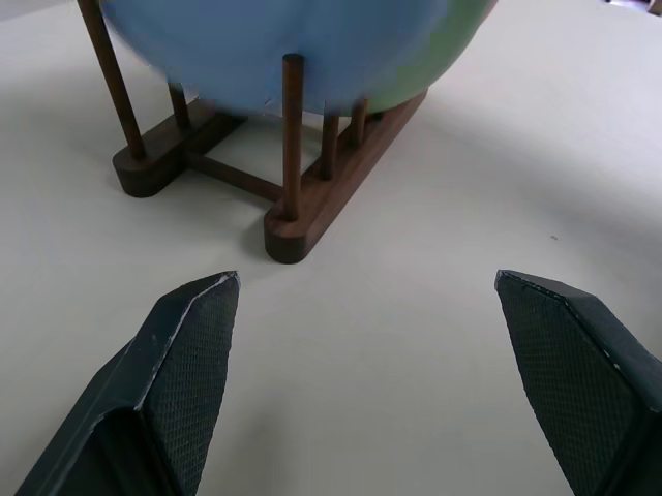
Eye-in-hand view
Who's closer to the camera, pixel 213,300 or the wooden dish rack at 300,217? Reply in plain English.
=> Going with pixel 213,300.
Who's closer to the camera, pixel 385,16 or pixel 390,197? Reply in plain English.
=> Going with pixel 385,16.
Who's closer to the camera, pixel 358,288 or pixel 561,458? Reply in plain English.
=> Going with pixel 561,458.
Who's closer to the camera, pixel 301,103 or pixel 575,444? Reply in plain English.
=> Going with pixel 575,444.
